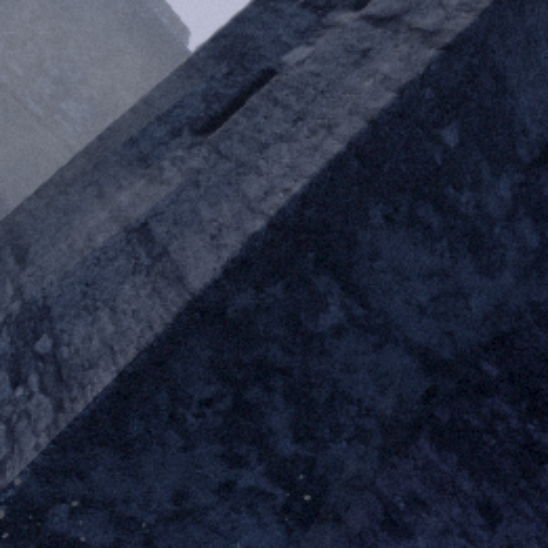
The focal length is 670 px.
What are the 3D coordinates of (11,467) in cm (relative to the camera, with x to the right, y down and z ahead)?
(-147, 106, 420)

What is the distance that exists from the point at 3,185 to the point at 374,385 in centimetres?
2086

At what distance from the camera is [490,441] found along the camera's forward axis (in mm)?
5177

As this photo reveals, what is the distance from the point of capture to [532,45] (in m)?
4.51

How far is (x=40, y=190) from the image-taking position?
679 centimetres

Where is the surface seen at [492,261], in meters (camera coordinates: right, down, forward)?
(1.75, -0.12, 5.23)

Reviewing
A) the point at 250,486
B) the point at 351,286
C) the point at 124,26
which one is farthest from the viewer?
the point at 124,26

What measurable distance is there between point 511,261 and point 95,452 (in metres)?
3.34

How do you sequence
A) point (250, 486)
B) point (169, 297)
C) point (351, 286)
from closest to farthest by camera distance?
point (169, 297)
point (351, 286)
point (250, 486)

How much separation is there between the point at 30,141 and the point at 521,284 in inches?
813

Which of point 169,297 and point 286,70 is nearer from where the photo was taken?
point 169,297

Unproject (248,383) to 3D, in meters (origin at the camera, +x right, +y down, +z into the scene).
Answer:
(-0.14, 0.68, 4.61)

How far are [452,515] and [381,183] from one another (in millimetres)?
2478

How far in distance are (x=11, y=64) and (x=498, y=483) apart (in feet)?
70.5

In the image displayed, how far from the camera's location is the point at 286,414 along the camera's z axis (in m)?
4.88

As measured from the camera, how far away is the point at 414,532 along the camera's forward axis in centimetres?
516

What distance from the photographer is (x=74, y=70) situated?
24.1 meters

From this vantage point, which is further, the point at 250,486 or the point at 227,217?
the point at 250,486

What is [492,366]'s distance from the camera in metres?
5.53

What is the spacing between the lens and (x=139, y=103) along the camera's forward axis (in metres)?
6.78

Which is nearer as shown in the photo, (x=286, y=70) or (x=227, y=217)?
(x=227, y=217)

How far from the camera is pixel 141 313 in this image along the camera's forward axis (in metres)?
4.39

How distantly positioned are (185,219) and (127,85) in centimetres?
2315
